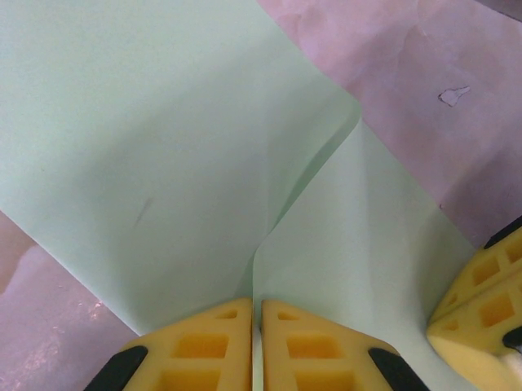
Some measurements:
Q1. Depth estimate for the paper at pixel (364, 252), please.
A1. 0.11m.

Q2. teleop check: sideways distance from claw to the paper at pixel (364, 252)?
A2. 0.04m right.

